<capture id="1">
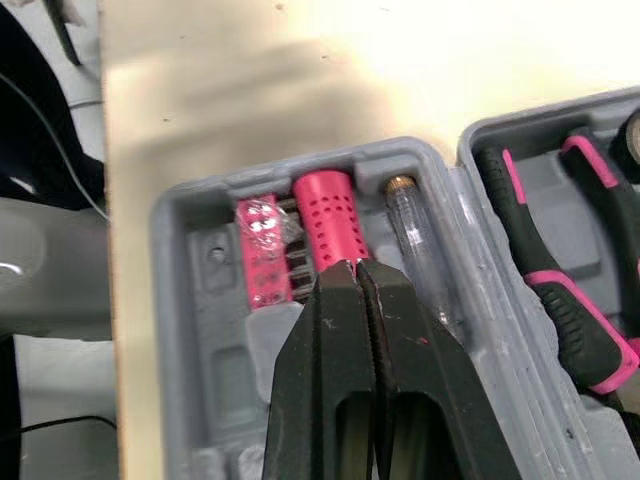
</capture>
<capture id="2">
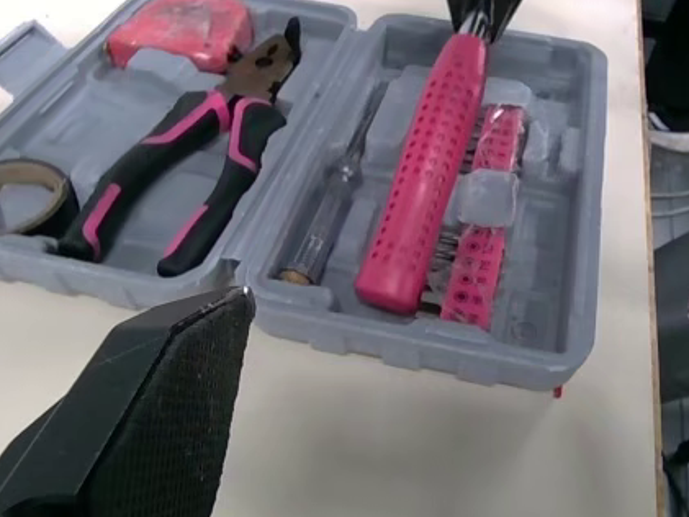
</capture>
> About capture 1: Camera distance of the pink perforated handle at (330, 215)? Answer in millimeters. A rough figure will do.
around 155 mm
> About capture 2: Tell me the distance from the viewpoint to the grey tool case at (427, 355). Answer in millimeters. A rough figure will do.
around 202 mm
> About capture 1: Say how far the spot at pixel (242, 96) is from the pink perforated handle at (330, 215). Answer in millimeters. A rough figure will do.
around 90 mm
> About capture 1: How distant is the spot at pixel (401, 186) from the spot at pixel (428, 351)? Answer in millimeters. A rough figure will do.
around 108 mm
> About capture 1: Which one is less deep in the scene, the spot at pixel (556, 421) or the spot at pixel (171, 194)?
the spot at pixel (556, 421)
